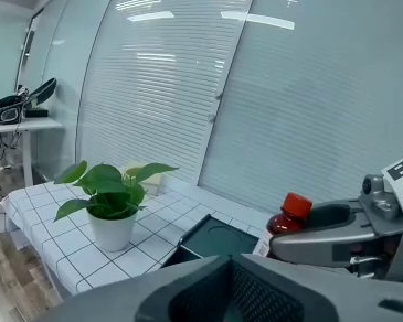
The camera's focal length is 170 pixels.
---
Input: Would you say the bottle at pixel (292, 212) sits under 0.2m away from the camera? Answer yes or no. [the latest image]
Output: yes
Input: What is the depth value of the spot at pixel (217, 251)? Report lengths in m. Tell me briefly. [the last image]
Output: Approximately 0.314m.
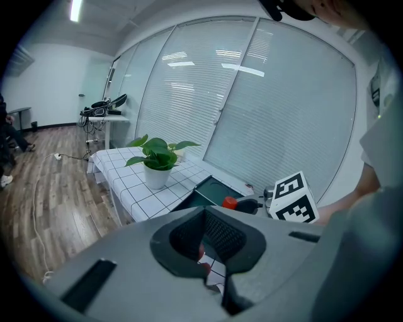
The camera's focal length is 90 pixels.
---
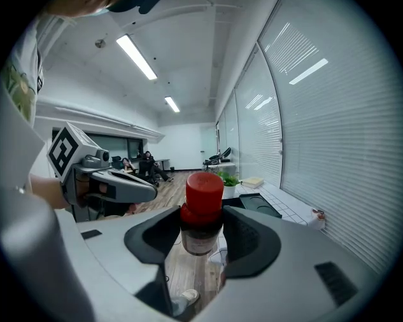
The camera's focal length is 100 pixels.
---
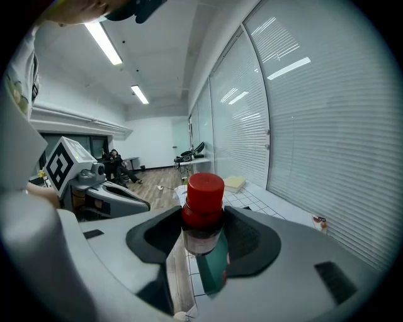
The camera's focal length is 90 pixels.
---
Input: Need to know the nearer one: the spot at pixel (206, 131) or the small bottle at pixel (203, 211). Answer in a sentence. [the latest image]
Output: The small bottle at pixel (203, 211) is the nearer one.
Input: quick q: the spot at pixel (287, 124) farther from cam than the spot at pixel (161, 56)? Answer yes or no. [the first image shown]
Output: no
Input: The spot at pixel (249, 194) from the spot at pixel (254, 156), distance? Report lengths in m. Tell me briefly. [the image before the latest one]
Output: Approximately 0.861m.
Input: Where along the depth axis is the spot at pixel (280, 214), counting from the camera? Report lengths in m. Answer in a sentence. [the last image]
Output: The depth is 0.374m.
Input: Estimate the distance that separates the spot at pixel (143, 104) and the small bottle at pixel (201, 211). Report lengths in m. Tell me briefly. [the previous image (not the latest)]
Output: Just about 4.705m.
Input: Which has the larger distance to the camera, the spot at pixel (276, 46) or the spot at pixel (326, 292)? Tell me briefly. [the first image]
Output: the spot at pixel (276, 46)
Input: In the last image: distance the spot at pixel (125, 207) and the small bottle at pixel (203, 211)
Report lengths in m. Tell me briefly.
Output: 0.124m or so.
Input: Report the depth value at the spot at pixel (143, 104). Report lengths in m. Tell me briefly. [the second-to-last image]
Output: 3.317m.
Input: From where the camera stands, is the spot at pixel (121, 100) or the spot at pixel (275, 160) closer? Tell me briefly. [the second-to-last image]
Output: The spot at pixel (275, 160), I think.
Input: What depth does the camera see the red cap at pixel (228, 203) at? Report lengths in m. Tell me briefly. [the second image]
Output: Around 0.191m.
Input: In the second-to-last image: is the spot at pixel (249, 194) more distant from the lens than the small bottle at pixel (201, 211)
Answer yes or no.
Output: yes
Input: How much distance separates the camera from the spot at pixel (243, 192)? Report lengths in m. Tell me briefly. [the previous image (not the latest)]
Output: 0.741m or so.
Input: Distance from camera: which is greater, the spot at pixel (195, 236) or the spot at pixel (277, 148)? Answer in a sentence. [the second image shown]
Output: The spot at pixel (277, 148) is the more distant one.
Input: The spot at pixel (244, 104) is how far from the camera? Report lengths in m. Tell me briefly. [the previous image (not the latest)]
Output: About 1.345m from the camera.
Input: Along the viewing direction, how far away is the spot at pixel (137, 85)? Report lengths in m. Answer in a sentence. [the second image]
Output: I'd say 1.043m.
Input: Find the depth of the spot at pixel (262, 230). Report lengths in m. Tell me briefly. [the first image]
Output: 0.534m, roughly.
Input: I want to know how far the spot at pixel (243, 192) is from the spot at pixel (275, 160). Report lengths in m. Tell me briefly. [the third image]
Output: 0.467m
